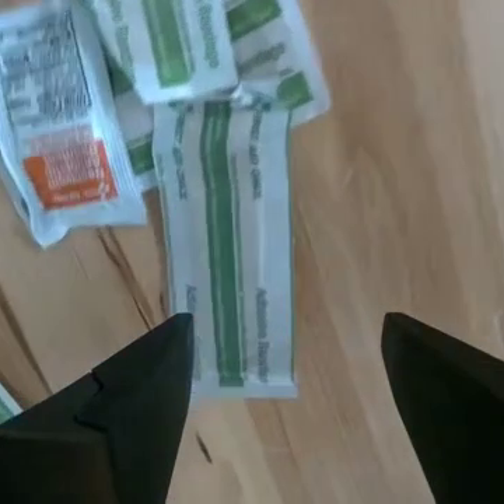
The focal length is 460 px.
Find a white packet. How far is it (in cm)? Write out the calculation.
Location: (220, 144)
Edges: (220, 102), (228, 396)
Apparent size = √((228 - 220)² + (396 - 102)²) = 294 px
Actual size ≈ 8.0 cm
Depth = focal length × actual size / apparent size = 460 × 8.0 / 294 = 12.5 cm
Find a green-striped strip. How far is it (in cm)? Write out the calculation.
Location: (217, 111)
Edges: (214, 104), (227, 385)
Apparent size = √((227 - 214)² + (385 - 104)²) = 281 px
Actual size ≈ 7.6 cm
Depth = focal length × actual size / apparent size = 460 × 7.6 / 281 = 12.4 cm
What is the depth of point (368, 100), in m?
0.115
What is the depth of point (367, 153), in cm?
11.8
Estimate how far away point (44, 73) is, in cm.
11.3
